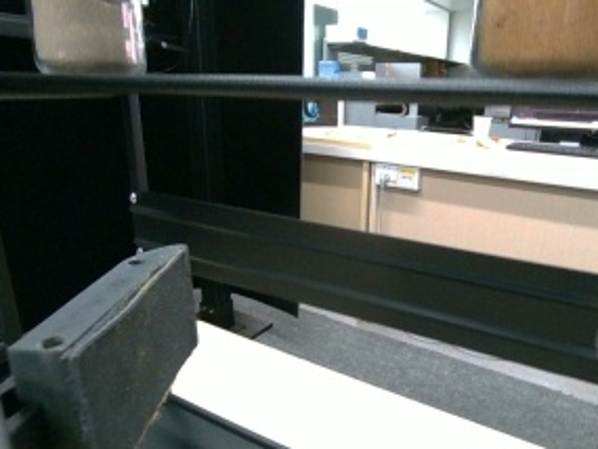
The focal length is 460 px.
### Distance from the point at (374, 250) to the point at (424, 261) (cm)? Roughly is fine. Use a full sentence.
The point at (374, 250) lies at a distance from the point at (424, 261) of about 3 cm.

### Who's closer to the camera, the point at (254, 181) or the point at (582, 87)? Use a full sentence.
Of the point at (254, 181) and the point at (582, 87), the shallower in depth is the point at (582, 87).

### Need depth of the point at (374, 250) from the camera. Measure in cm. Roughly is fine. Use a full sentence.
Seen from the camera, the point at (374, 250) lies at a depth of 25 cm.

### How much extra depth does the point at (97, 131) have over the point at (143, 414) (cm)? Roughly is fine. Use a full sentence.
Depth-wise, the point at (97, 131) exceeds the point at (143, 414) by 115 cm.

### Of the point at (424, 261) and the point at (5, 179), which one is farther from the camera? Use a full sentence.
Of the two, the point at (5, 179) and the point at (424, 261), the farther is the point at (5, 179).

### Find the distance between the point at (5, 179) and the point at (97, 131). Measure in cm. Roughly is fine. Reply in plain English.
Straight-line distance, the point at (5, 179) to the point at (97, 131): 27 cm.

